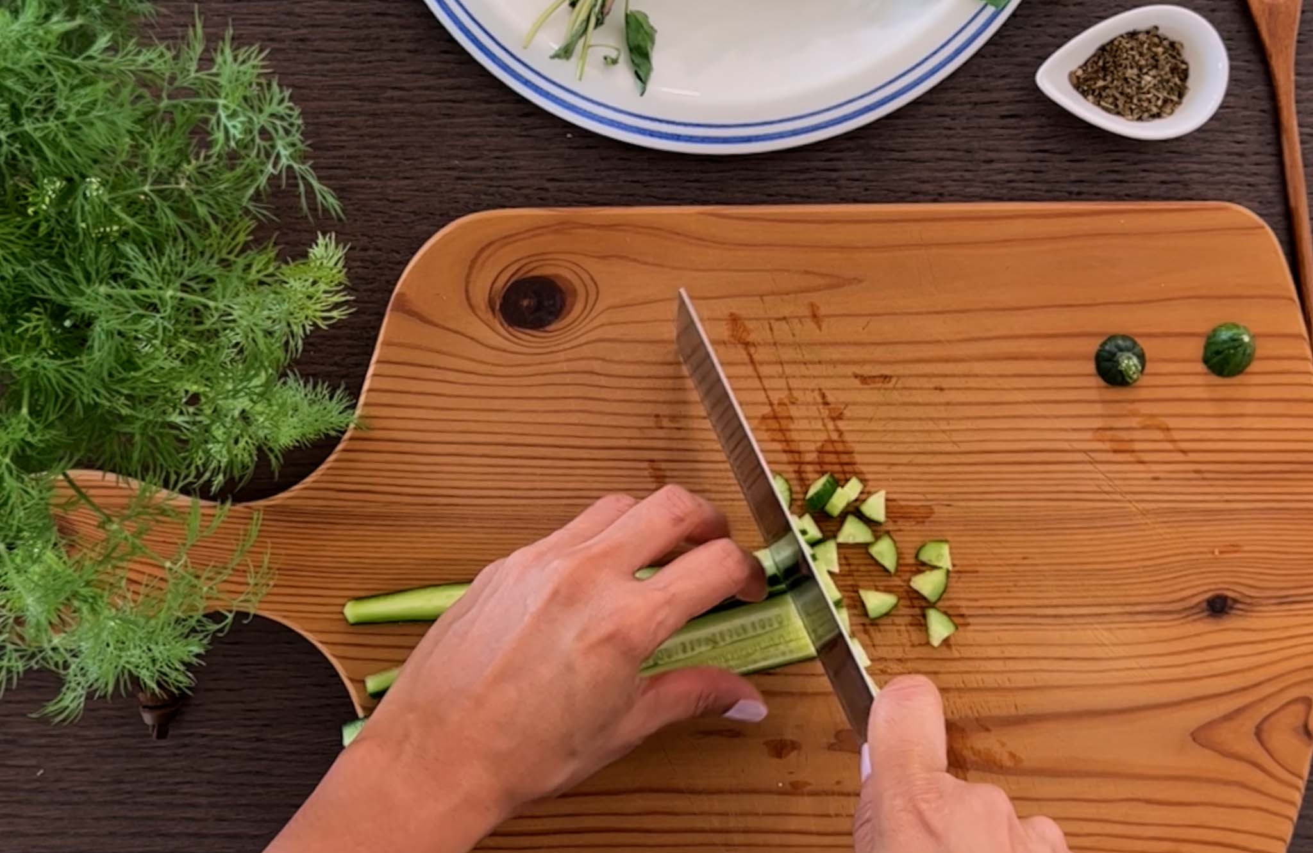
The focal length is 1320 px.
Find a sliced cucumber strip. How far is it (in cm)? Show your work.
Position in the image: (736, 641)
Edge pixels: (643, 663), (806, 629)
Size in pixels = √((806 − 643)² + (663 − 629)²) = 167 px
Real size ≈ 6.5 cm
Depth = focal length × real size ÷ size in pixels = 1320 × 6.5 ÷ 167 = 51.4 cm
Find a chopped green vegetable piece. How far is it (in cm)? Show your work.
Position in the image: (403, 605)
Edge pixels: (343, 614), (469, 587)
Size in pixels = √((469 − 343)² + (614 − 587)²) = 129 px
Real size ≈ 5.0 cm
Depth = focal length × real size ÷ size in pixels = 1320 × 5.0 ÷ 129 = 51.2 cm
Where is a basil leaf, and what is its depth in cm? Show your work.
Position in the image: (640, 46)
Edge pixels: (636, 11), (643, 92)
Size in pixels = √((643 − 636)² + (92 − 11)²) = 81 px
Real size ≈ 3.2 cm
Depth = focal length × real size ÷ size in pixels = 1320 × 3.2 ÷ 81 = 52.1 cm
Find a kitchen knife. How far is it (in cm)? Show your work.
Position in the image: (774, 513)
Edge pixels: (679, 293), (864, 737)
Size in pixels = √((864 − 679)² + (737 − 293)²) = 481 px
Real size ≈ 17.8 cm
Depth = focal length × real size ÷ size in pixels = 1320 × 17.8 ÷ 481 = 48.8 cm
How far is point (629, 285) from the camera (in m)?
0.52
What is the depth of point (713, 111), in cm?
52.9
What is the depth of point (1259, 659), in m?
0.52
